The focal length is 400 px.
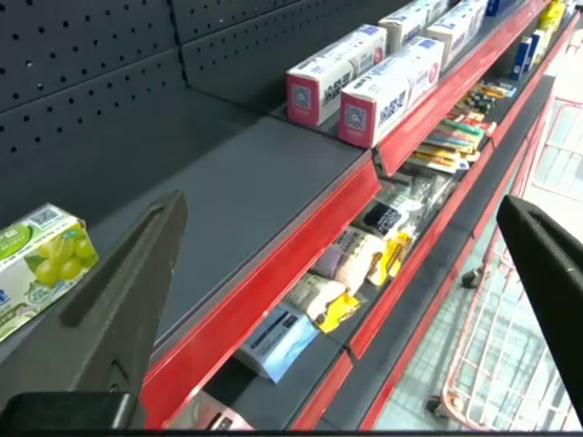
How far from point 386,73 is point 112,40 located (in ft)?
1.019

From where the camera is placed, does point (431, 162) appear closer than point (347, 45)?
No

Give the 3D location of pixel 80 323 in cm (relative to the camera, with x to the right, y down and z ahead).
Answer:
(-4.3, 2.2, 8.3)

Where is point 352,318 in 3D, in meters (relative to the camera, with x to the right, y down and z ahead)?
(0.112, 0.183, 0.710)

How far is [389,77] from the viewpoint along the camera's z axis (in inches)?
15.30

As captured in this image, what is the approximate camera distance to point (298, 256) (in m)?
0.324

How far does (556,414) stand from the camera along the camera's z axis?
3.295 feet

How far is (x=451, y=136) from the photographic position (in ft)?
3.575

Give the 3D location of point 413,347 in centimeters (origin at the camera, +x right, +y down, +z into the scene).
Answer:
(33.3, 35.4, 105.1)

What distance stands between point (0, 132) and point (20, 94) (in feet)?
0.143

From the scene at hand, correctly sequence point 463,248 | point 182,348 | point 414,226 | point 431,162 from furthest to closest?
1. point 463,248
2. point 431,162
3. point 414,226
4. point 182,348

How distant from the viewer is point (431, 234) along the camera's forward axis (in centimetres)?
87.2

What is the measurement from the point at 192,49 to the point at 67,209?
29.4 centimetres

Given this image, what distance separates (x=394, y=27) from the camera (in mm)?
546

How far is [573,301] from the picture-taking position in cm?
8.9

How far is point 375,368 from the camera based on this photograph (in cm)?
99.8

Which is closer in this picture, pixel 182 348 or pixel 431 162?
pixel 182 348

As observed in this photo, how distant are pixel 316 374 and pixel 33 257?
1.611 feet

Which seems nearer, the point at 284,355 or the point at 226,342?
the point at 226,342

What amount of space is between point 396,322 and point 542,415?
18.03 inches

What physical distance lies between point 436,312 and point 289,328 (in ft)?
2.180

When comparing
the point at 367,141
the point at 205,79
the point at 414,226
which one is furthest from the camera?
the point at 414,226

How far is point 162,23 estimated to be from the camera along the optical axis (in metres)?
0.499
